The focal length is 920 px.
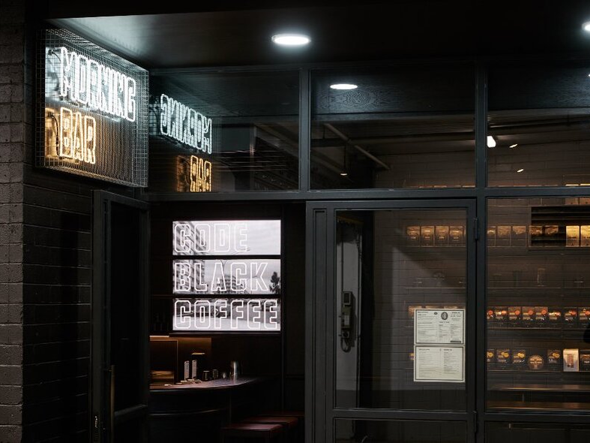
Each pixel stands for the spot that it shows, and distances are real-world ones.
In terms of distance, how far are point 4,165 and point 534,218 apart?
10.1ft

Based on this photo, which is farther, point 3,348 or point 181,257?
point 181,257

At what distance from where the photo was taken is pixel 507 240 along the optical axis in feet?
18.4

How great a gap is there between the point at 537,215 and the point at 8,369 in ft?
10.4

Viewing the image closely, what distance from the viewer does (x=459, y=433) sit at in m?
5.59

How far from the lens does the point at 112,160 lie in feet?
18.5

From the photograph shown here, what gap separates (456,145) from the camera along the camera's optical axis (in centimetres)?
568

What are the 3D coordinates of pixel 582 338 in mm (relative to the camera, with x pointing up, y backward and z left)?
(-700, -5535, -1729)

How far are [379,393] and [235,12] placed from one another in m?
2.46

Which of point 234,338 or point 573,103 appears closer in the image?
point 573,103

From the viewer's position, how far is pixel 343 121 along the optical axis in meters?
5.86

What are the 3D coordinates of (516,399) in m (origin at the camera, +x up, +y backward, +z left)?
(-1.07, -5.57, -1.34)

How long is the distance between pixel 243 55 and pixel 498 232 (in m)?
1.92

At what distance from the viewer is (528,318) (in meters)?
5.58

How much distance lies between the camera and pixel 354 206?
228 inches

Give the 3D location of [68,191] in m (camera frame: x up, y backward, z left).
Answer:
(0.17, -5.33, 1.30)

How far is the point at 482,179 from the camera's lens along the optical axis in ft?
18.4

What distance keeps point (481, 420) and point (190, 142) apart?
2.56 metres

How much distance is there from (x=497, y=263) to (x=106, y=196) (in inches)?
92.9

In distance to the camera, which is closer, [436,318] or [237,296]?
[436,318]

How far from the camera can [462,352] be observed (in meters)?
5.65
